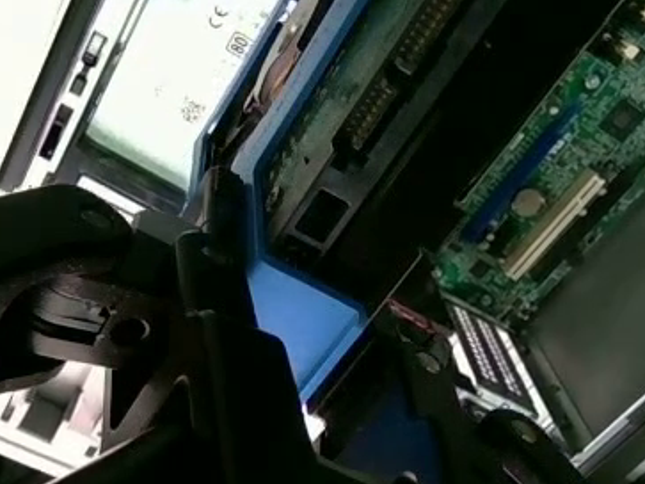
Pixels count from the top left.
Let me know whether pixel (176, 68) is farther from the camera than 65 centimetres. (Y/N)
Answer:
N
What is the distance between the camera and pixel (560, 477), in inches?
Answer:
4.5 inches
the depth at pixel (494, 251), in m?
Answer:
0.503 metres
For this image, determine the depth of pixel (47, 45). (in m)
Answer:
0.275 metres
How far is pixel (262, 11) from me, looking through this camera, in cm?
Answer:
28.9 centimetres
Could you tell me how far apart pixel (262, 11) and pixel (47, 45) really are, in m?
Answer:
0.087 metres
